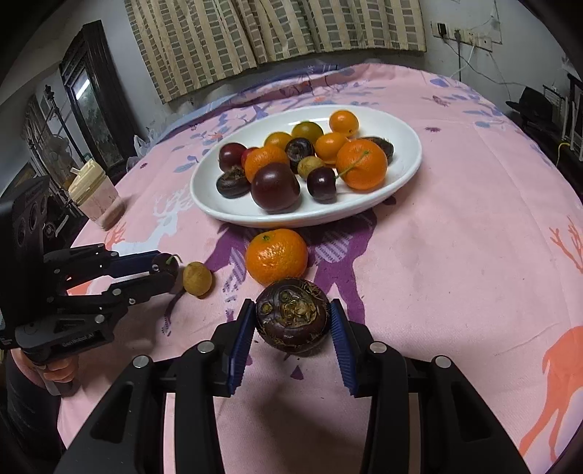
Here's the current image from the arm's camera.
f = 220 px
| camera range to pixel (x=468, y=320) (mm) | 102 |
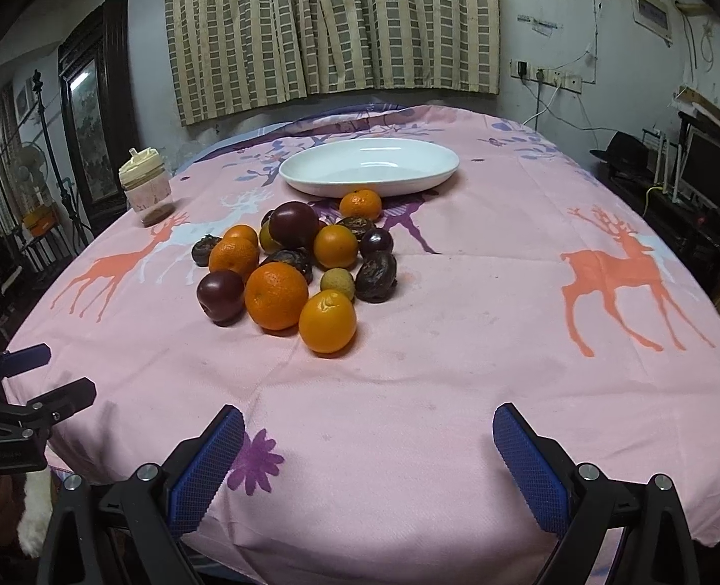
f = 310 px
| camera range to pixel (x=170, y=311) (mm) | 243 |
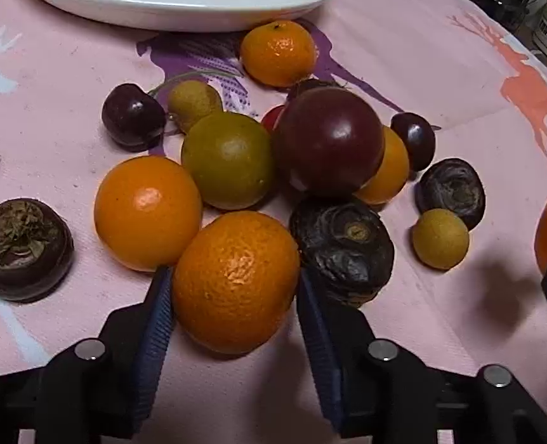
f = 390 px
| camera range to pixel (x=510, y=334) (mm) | 157 |
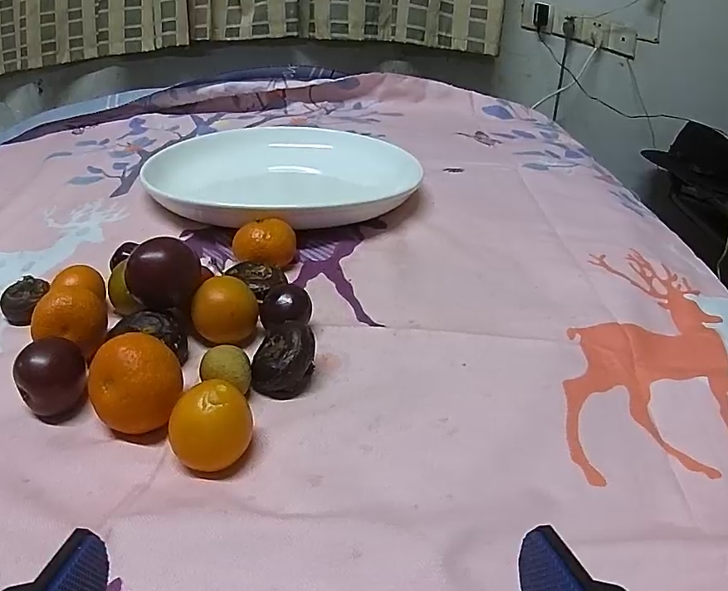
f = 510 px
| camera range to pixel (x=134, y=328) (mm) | 248 |
